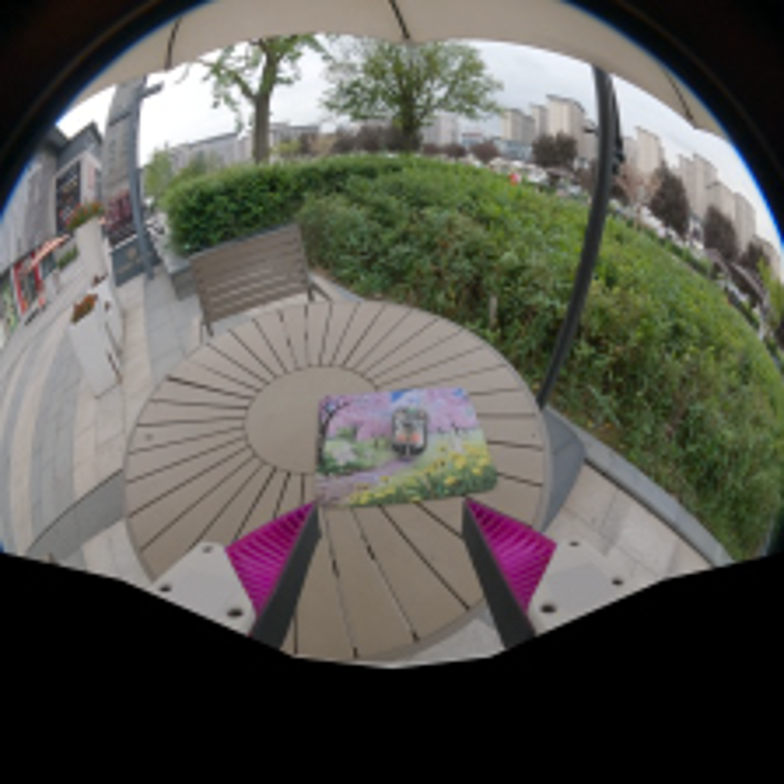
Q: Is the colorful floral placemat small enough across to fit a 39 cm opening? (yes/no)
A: Yes
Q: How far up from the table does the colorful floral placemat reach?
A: 2.4 cm
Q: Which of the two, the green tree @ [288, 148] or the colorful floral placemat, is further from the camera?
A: The green tree
